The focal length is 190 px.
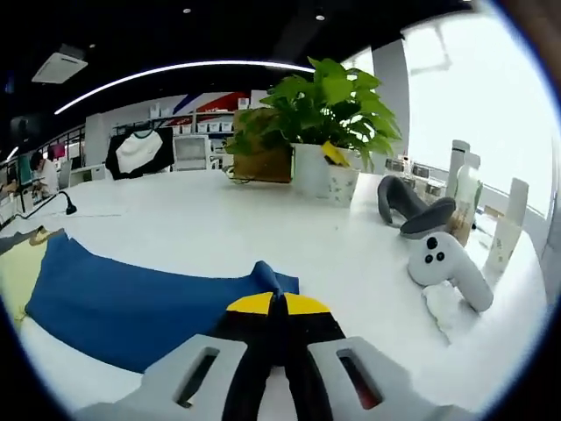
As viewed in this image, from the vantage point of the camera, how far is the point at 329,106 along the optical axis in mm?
346

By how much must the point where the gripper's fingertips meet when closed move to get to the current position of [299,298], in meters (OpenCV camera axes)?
(0.001, -0.004, -0.031)

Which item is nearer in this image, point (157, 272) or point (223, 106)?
point (157, 272)

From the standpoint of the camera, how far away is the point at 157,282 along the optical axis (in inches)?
5.33

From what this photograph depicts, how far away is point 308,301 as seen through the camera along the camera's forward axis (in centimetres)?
9.3

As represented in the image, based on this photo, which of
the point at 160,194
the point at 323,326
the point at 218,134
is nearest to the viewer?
the point at 323,326

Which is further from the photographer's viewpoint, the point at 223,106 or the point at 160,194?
the point at 223,106

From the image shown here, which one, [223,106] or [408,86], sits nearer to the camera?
[408,86]

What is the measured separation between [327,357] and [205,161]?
221.0 centimetres

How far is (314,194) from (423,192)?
0.895 ft

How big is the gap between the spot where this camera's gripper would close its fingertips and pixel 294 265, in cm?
6.3

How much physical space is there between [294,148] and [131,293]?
17.61 inches

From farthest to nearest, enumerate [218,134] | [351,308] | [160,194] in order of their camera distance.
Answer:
[218,134], [160,194], [351,308]

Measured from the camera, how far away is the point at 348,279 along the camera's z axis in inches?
6.61

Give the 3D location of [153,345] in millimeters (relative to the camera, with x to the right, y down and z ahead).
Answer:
(-84, 92, 77)

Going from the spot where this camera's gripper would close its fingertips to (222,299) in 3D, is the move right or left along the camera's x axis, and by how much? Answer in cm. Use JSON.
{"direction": "left", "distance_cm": 5.8}

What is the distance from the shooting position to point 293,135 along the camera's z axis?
0.434m

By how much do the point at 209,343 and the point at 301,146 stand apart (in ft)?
1.414

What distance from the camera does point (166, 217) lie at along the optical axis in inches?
11.12

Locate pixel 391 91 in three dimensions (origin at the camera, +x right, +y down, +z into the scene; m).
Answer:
(1.422, -1.492, 1.647)

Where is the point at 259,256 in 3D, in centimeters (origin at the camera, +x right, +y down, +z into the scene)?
(-2.2, 5.2, 20.2)

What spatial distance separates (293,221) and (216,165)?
7.138 ft

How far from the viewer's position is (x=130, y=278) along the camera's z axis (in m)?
0.129

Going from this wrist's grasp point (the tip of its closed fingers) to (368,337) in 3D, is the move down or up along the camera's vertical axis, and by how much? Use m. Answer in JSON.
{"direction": "down", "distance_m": 0.039}

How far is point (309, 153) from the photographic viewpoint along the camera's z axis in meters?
0.415

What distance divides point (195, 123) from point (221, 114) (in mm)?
719

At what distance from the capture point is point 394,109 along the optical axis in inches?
66.74
